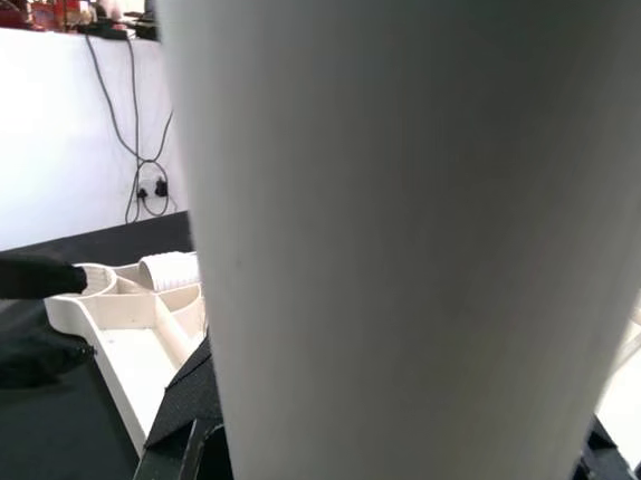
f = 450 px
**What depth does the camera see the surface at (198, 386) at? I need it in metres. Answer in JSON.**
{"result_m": 0.073}

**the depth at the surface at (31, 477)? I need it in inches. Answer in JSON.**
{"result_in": 9.5}

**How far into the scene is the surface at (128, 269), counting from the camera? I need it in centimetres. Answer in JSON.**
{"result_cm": 35.2}

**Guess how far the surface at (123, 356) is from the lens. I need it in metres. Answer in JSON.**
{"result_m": 0.300}

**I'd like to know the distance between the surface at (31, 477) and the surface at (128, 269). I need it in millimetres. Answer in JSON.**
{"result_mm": 153}

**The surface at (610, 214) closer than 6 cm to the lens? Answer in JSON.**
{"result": true}

